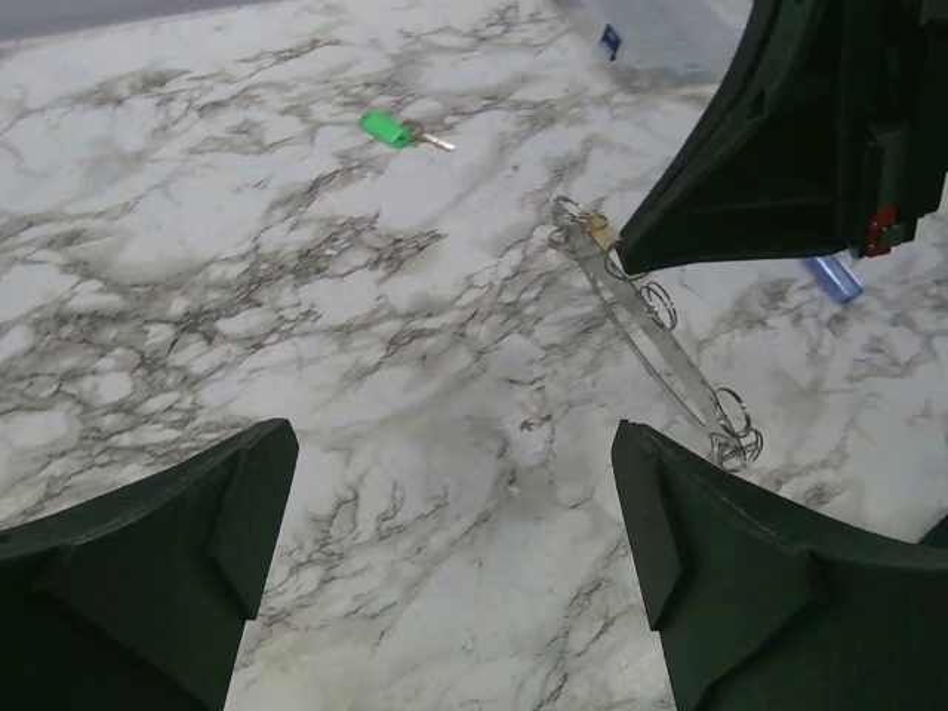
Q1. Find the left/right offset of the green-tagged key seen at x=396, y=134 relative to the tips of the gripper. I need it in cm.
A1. Left by 6.5 centimetres.

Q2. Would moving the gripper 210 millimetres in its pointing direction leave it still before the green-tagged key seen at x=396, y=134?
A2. Yes.

